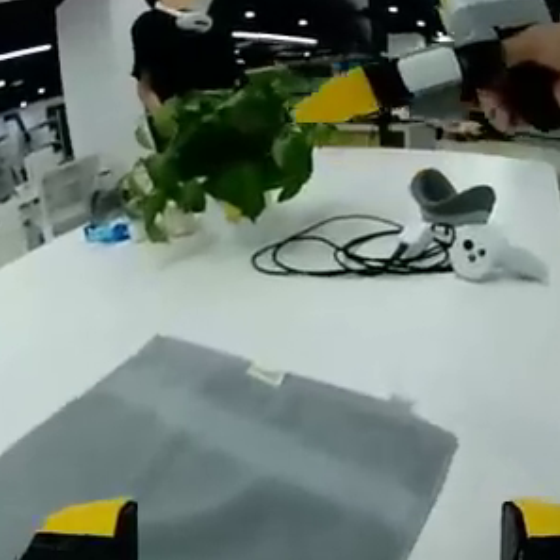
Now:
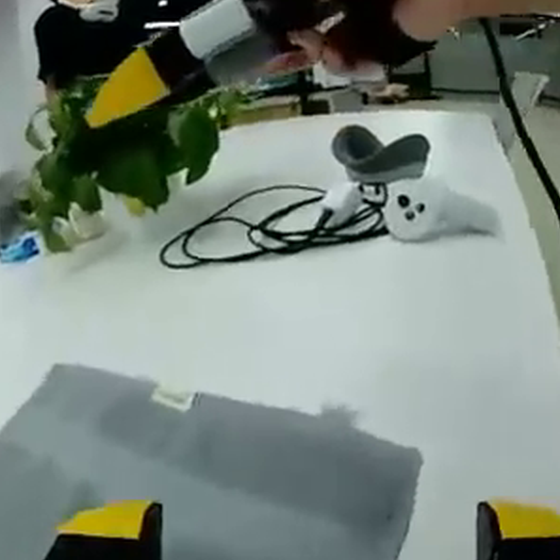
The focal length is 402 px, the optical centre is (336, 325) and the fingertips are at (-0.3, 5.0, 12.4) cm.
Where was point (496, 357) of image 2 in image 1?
[528, 381]
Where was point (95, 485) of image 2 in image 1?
[191, 436]
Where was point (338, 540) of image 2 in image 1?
[385, 493]
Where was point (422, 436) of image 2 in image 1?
[461, 426]
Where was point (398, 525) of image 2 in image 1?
[434, 486]
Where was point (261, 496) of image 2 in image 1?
[332, 455]
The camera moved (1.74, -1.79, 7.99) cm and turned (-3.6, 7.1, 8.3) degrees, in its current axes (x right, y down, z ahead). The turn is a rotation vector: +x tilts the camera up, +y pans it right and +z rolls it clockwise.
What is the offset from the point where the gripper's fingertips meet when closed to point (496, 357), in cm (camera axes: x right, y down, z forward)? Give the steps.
In image 1: (528, 381)
Lens distortion: significant, but it mostly cancels in the depth
Corrected for the turn = (528, 381) rotated by (3.6, -7.1, -8.3) degrees = (473, 330)
Parallax in y = 330 - 357 = -27 px
Pixels from centre = 330 - 325 = 5 px
Depth = (focal length × move down - pixels from centre × move ahead) / parallax = (402 × (-1.79) - 5 × 7.99) / (-27) = (-719.58 - 39.95) / (-27) = -759.53 / (-27) = 28.1 cm
Right of the camera ≈ 11.9 cm
Down from the camera ≈ 2.4 cm
From the fingertips = (right, down, depth) - fingertips = (11.9, 2.4, 28.1) - (-0.3, 5.0, 12.4) = (12.2, -2.6, 15.7) cm
Would closing now pinch that exact spot? no
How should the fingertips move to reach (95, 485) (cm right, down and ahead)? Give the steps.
In image 1: (191, 436)
Lens distortion: too large to triangulate
Depth ≈ 21.9 cm
Right of the camera ≈ -16.3 cm
Down from the camera ≈ 10.8 cm
From the fingertips = (right, down, depth) - fingertips = (-16.3, 10.8, 21.9) - (-0.3, 5.0, 12.4) = (-16.0, 5.8, 9.5) cm
Would closing now pinch that exact spot? no
